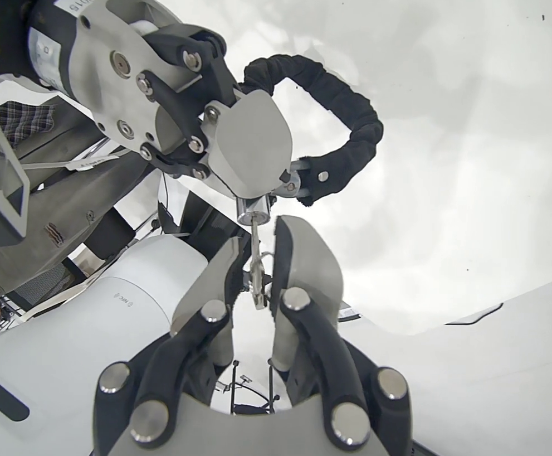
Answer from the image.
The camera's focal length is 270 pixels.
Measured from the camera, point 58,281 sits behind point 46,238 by 20.6 inches.
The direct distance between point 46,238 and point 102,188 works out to 8.8 inches.
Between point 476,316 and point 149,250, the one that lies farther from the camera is point 476,316.
